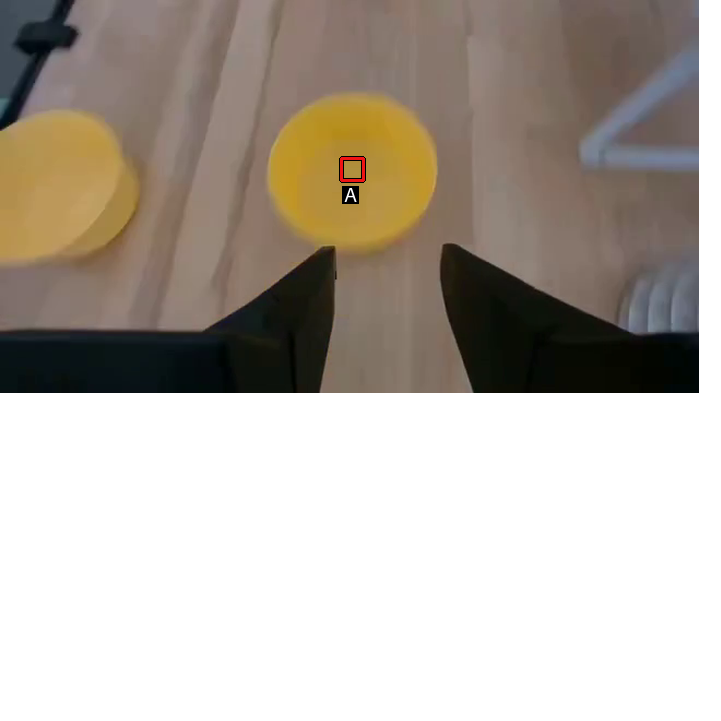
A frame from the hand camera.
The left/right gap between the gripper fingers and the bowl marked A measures 1.0 cm to the left.
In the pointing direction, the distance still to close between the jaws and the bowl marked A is 18.9 cm.
